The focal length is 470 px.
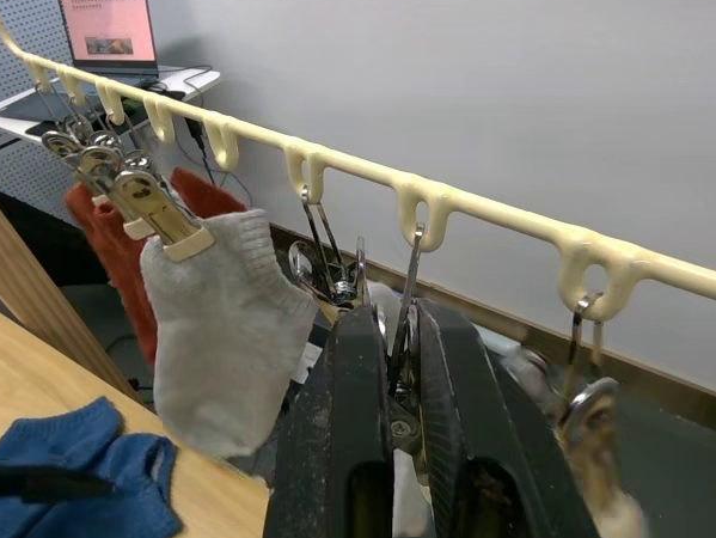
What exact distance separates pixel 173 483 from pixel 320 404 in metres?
0.317

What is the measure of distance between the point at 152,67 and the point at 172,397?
1078 millimetres

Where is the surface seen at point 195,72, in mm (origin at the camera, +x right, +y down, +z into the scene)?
(-393, -475, 1118)

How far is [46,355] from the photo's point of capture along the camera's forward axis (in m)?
0.429

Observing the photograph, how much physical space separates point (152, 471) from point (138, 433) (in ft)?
0.115

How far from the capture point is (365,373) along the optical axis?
7.2cm

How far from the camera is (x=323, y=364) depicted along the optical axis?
7.8cm

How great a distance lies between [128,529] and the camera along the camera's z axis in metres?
0.307

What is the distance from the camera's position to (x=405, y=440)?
9.5cm

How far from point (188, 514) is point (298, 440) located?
30.4 cm

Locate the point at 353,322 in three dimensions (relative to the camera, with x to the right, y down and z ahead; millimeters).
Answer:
(-1, 10, 88)

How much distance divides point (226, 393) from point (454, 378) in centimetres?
23.8

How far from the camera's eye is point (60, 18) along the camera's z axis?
4.364 feet

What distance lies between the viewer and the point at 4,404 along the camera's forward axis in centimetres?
39.4

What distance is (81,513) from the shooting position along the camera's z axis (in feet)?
1.041

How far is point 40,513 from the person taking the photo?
32.0 centimetres

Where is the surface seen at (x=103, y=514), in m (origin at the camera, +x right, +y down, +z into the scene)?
(-0.174, 0.167, 0.315)

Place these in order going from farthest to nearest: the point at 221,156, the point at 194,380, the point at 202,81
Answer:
the point at 202,81, the point at 194,380, the point at 221,156

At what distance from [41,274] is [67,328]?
7.0cm

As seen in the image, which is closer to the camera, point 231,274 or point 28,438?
point 231,274

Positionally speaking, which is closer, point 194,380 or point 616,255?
point 616,255

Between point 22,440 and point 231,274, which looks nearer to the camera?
point 231,274

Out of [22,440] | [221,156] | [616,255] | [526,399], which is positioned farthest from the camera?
[22,440]
